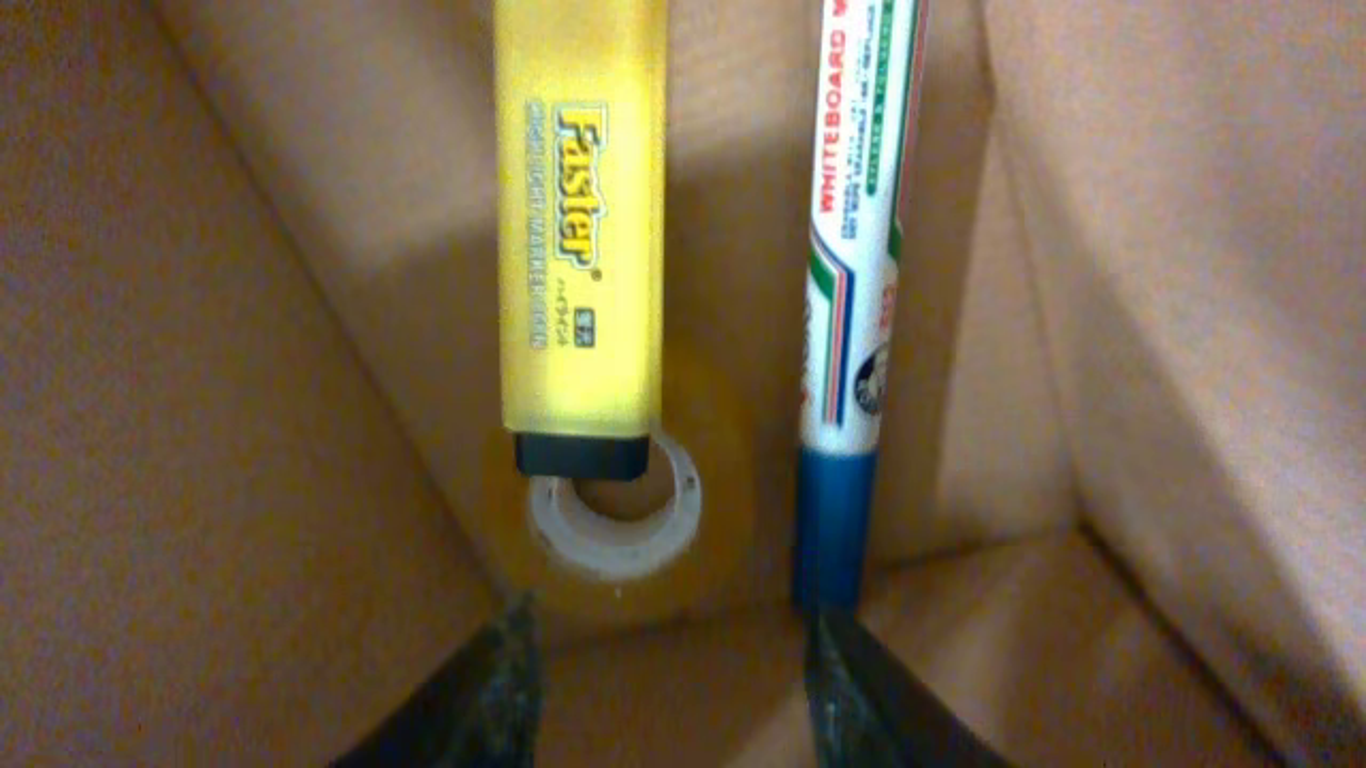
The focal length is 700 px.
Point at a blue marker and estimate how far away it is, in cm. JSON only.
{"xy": [837, 542], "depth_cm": 13.6}
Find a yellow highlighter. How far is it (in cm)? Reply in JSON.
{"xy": [581, 56], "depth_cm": 9.6}
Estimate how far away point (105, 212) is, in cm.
10.2
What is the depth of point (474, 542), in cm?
16.1
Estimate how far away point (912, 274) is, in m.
0.13
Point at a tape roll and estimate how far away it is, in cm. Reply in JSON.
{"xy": [620, 572], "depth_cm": 15.5}
